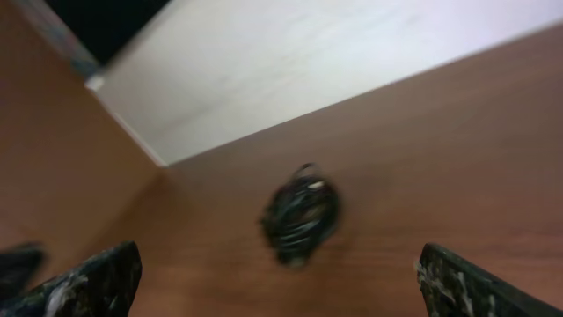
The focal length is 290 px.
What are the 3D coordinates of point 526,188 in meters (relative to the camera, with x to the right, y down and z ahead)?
(0.225, 0.029, 0.257)

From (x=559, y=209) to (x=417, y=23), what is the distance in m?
0.39

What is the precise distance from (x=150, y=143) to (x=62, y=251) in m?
0.43

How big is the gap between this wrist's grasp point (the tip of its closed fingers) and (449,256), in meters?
0.05

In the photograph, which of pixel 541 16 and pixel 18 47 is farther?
pixel 18 47

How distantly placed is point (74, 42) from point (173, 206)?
0.64m

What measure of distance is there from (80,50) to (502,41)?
1.11 m

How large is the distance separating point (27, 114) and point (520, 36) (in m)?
1.18

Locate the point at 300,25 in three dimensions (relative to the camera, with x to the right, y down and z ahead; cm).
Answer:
(4.4, -26.9, 58.3)

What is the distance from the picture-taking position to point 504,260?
0.730 feet

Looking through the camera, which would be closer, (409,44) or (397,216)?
(397,216)

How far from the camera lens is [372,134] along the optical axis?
47.3 centimetres

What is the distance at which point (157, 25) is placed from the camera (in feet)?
2.35

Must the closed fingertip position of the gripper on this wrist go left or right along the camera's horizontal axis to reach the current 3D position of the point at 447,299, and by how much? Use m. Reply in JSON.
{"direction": "right", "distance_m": 0.049}

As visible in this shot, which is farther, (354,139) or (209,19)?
(209,19)

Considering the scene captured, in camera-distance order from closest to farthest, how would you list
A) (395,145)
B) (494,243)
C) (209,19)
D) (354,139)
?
(494,243) → (395,145) → (354,139) → (209,19)

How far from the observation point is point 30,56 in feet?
2.82

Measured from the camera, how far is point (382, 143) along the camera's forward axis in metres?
0.44

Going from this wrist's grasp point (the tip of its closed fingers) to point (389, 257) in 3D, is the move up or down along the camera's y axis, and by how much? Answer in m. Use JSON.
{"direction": "down", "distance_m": 0.064}

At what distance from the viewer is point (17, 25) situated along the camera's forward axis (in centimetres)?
84.9

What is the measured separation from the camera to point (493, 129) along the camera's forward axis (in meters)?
0.34

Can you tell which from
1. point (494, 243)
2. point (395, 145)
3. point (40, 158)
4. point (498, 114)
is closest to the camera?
point (494, 243)

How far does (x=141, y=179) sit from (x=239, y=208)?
671mm

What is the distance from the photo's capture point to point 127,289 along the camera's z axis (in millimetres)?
87

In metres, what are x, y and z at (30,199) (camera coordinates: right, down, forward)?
(-0.696, 0.118, 0.791)

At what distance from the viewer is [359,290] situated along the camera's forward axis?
271mm

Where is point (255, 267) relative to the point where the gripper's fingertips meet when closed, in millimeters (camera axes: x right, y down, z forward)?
(-31, 111, 284)
